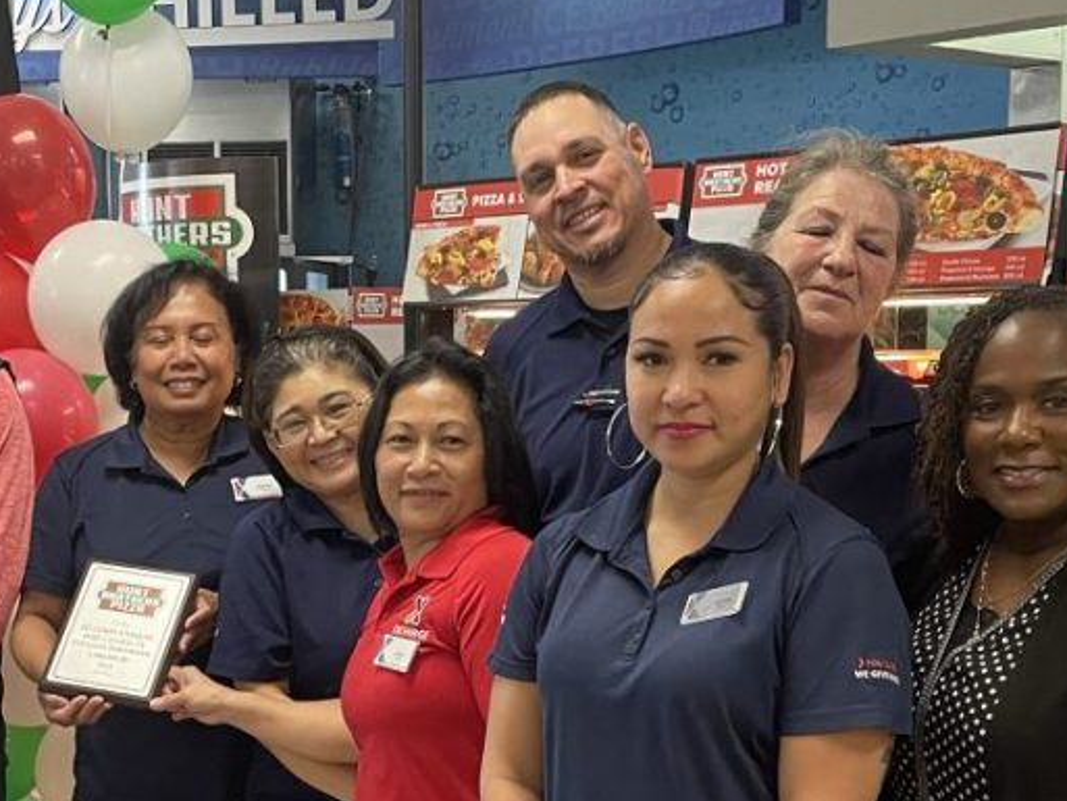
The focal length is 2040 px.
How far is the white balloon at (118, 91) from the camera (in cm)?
388.7
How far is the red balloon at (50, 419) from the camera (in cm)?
363.1
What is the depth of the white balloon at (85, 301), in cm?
361.5
